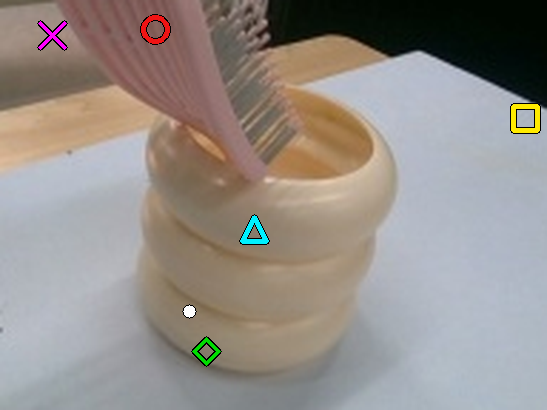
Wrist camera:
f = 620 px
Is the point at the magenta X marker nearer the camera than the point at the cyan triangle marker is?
Nope.
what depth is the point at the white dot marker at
I'd say 25.5 cm.
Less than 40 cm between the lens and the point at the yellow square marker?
Nope.
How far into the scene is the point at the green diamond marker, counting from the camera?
Somewhere near 26.1 cm.
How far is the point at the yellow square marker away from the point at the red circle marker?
It comes to 45.3 cm.
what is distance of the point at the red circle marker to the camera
About 16.2 cm.
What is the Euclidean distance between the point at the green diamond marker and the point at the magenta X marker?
Roughly 214.3 cm in a straight line.
